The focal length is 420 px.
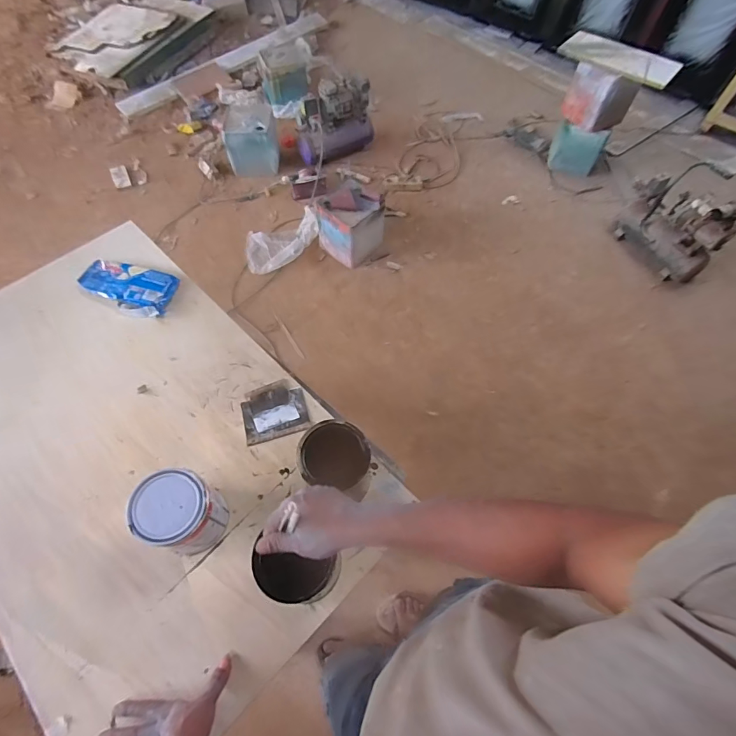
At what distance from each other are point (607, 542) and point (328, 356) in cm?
143.3

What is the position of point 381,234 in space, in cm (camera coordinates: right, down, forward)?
(6.2, -60.5, 189.4)

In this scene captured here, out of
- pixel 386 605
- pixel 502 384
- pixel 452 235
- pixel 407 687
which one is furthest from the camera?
pixel 452 235

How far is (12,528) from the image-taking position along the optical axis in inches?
26.48

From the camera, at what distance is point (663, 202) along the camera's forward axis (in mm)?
1754

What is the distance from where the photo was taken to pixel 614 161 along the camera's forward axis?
2155mm

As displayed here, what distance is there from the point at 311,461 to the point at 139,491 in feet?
0.804

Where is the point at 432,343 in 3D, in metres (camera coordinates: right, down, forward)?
(0.272, -0.103, 1.759)

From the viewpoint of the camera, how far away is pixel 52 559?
65.4 cm

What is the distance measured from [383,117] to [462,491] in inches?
84.19

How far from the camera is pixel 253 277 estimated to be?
1891 mm

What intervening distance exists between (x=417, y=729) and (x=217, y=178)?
7.869ft

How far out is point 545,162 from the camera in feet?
7.329

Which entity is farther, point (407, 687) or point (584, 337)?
point (584, 337)

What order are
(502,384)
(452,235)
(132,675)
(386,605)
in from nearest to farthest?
(132,675)
(386,605)
(502,384)
(452,235)

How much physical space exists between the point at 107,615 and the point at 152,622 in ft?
0.230

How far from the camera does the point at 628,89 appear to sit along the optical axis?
5.840ft

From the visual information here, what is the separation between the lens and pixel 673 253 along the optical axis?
5.859 ft

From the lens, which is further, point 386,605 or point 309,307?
point 309,307

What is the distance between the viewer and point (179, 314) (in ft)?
2.906

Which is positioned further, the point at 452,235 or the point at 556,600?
the point at 452,235

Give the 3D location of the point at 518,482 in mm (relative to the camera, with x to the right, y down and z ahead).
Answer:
(536, 409, 1485)

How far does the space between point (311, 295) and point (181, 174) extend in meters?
1.078
